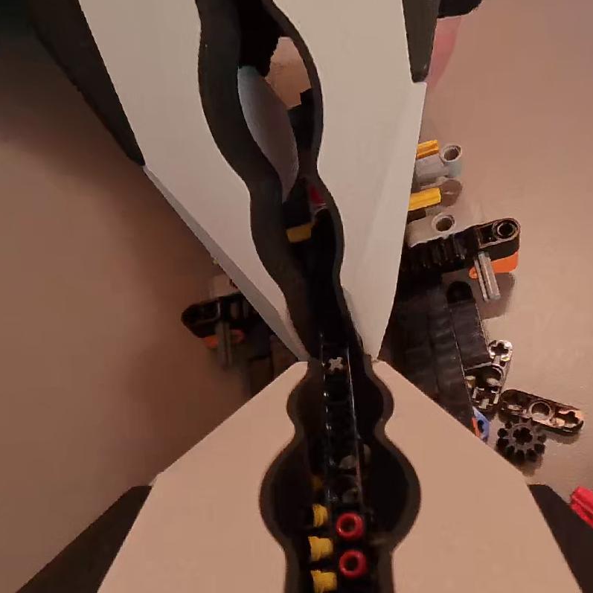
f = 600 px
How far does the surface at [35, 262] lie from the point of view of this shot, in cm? Around 24.9 centimetres
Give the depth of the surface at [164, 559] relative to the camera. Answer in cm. Around 7.6 centimetres
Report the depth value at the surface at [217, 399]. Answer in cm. Around 19.4 centimetres
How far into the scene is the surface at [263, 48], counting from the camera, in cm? Around 17.4 centimetres
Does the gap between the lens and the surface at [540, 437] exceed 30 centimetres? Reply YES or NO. NO
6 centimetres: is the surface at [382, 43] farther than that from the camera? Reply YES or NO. YES
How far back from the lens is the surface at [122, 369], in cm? Around 21.1 centimetres
